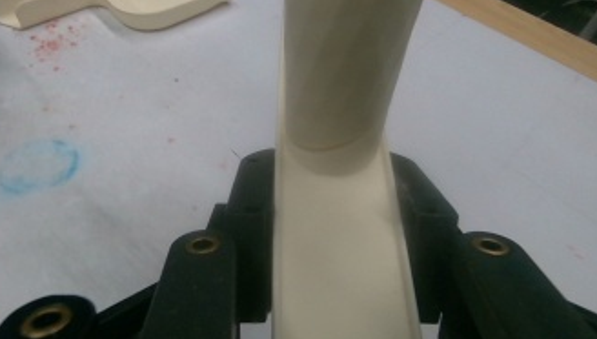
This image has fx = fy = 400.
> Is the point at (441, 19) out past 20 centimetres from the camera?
yes
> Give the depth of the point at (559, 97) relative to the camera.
~33.6 centimetres
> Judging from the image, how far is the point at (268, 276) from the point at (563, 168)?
~29.0 centimetres
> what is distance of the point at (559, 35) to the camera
~42.5 centimetres
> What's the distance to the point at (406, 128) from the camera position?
~30.1 centimetres
